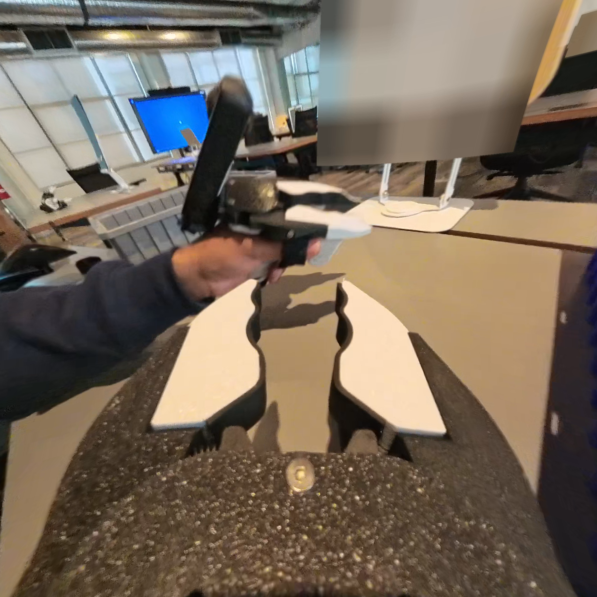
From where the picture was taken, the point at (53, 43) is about 418.1 centimeters away.
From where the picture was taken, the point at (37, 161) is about 491.1 centimeters away.
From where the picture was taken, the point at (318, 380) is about 23.8 centimeters away.
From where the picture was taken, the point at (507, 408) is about 18.6 centimeters away.
